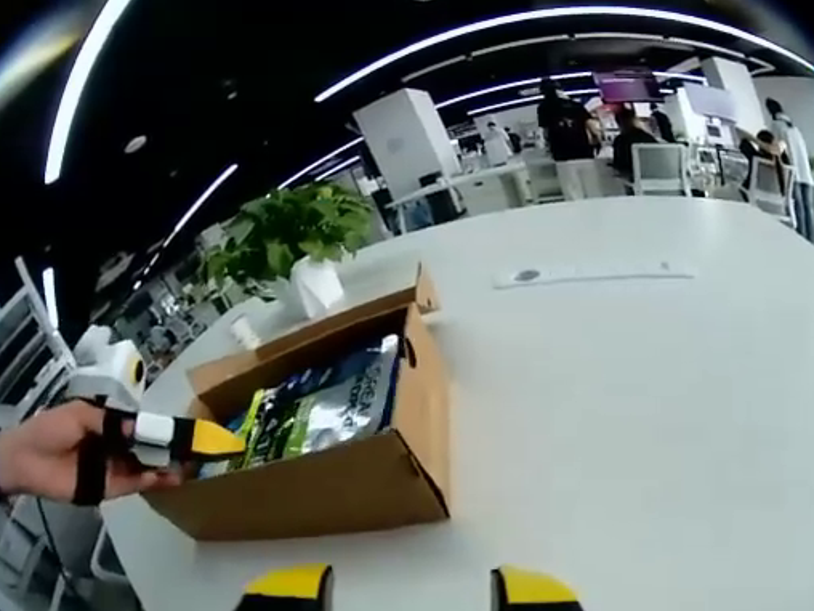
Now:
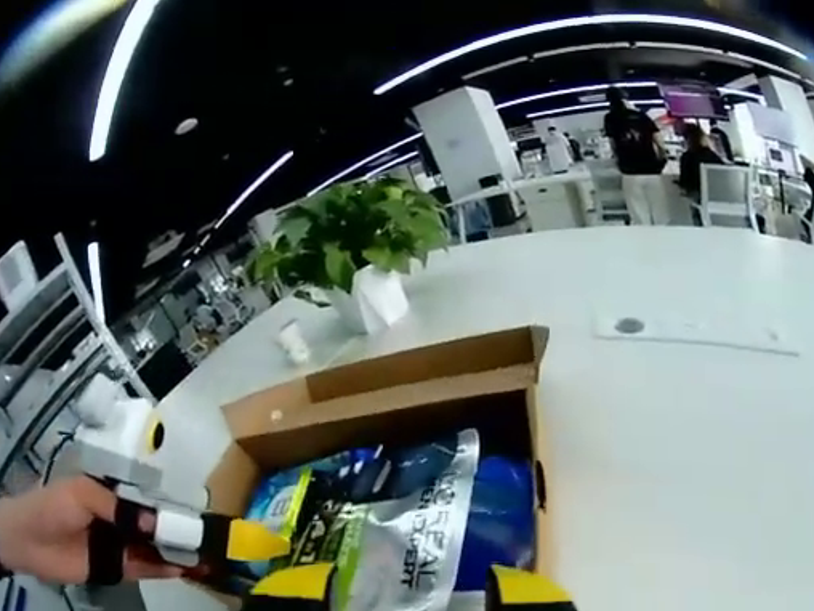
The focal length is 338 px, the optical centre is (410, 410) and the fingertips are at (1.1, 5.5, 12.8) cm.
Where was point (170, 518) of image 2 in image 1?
[147, 417]
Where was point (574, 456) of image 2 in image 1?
[469, 385]
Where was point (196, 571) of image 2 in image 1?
[167, 480]
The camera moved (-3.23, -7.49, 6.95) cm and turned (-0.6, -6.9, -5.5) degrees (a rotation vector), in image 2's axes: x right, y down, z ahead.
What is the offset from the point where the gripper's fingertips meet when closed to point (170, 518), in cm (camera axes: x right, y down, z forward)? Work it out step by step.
Same point in image 1: (147, 417)
Lens distortion: too large to triangulate
Estimated depth ≈ 16.6 cm
Right of the camera ≈ -15.1 cm
Down from the camera ≈ 6.8 cm
Offset = (right, down, depth) − fingertips = (-15.1, 6.8, 16.6) − (1.1, 5.5, 12.8) = (-16.2, 1.3, 3.8) cm
Is that point where the fingertips would close? no
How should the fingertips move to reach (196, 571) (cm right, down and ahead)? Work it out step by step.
Same point in image 1: (167, 480)
Lens distortion: too large to triangulate
Estimated depth ≈ 19.1 cm
Right of the camera ≈ -15.7 cm
Down from the camera ≈ 11.8 cm
Offset = (right, down, depth) − fingertips = (-15.7, 11.8, 19.1) − (1.1, 5.5, 12.8) = (-16.8, 6.3, 6.3) cm
Is that point where the fingertips would close? no
